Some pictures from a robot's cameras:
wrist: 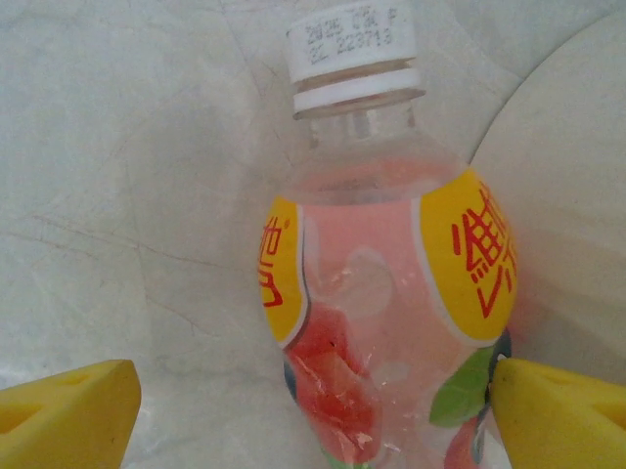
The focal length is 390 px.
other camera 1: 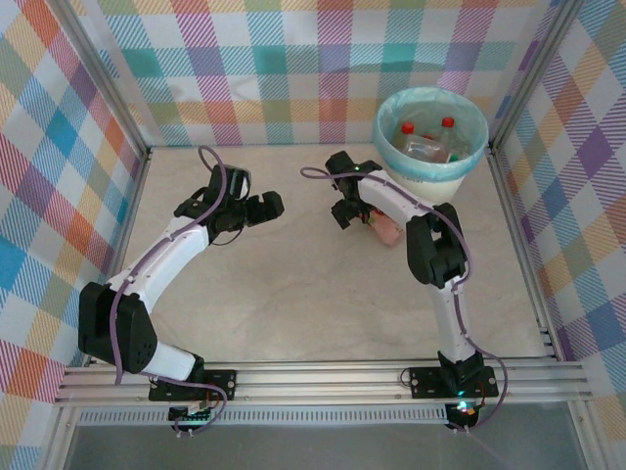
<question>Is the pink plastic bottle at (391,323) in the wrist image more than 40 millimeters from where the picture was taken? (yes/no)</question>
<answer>yes</answer>
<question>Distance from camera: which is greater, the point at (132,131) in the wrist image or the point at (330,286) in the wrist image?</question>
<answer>the point at (132,131) in the wrist image</answer>
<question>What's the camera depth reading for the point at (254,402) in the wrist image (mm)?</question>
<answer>144 millimeters</answer>
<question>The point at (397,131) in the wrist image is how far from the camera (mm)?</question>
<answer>89 millimeters</answer>
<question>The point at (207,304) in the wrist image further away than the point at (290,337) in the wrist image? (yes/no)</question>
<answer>yes</answer>
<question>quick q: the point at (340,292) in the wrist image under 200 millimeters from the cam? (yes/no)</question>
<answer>yes</answer>
